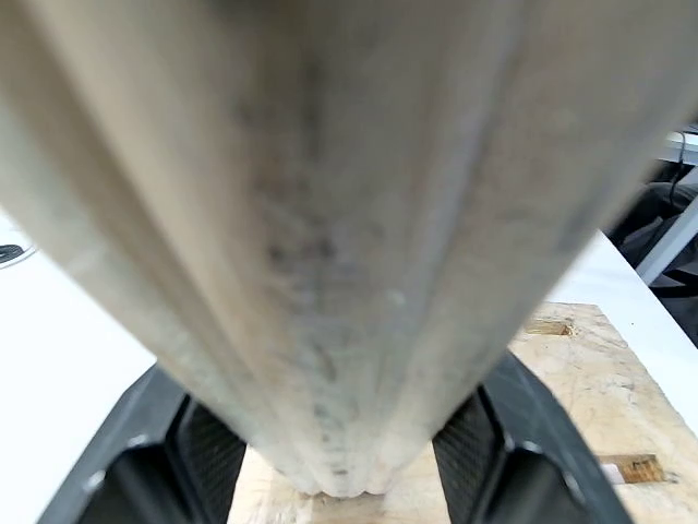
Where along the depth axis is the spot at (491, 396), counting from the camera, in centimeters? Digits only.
5.9
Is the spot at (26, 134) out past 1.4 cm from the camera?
yes
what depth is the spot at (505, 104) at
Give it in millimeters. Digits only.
29
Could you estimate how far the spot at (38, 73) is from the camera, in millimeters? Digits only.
28
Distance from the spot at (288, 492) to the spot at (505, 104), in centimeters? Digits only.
11.1
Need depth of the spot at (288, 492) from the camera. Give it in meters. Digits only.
0.100
